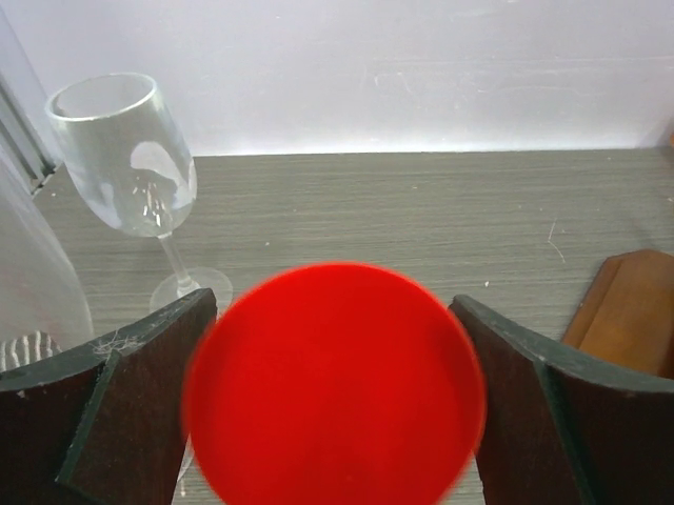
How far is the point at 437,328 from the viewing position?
113mm

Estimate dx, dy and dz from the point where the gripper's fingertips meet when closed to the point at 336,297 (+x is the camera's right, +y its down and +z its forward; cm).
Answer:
(0.2, -0.5, -3.3)

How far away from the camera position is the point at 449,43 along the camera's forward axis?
1.433ft

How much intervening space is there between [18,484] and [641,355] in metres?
0.341

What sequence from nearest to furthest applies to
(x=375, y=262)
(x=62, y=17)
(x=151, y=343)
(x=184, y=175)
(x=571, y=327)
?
1. (x=151, y=343)
2. (x=184, y=175)
3. (x=571, y=327)
4. (x=375, y=262)
5. (x=62, y=17)

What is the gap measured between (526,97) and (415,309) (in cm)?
45.8

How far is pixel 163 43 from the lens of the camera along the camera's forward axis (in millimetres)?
435

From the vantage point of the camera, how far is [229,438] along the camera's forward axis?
104 millimetres

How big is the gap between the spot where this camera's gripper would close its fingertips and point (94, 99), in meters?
0.189

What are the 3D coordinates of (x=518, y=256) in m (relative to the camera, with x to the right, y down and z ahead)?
(0.165, 0.002, 0.373)

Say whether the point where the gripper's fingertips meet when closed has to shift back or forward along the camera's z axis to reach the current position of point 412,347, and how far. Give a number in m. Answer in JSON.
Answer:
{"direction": "back", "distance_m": 0.038}

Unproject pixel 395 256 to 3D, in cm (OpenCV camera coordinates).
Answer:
(5.3, 0.2, 37.7)

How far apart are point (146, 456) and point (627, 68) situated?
574 millimetres

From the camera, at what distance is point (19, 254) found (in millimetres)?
390

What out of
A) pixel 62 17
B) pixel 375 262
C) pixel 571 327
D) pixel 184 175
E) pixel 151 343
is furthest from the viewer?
pixel 62 17

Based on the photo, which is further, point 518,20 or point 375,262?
point 518,20

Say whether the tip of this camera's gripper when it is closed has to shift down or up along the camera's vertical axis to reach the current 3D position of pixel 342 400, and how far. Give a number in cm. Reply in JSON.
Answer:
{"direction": "down", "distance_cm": 2.1}

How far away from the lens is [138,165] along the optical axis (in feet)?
0.736

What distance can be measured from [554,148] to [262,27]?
0.382 m

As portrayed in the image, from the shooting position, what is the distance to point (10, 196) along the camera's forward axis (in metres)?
0.476

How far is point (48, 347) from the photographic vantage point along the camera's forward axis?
11.11 inches

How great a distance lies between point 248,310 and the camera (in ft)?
0.378

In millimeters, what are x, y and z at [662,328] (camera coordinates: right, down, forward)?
(237, 54, 295)

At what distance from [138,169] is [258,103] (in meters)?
0.287

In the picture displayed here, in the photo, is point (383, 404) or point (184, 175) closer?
point (383, 404)

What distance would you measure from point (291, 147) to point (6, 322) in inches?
13.41

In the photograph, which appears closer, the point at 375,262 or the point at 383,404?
the point at 383,404
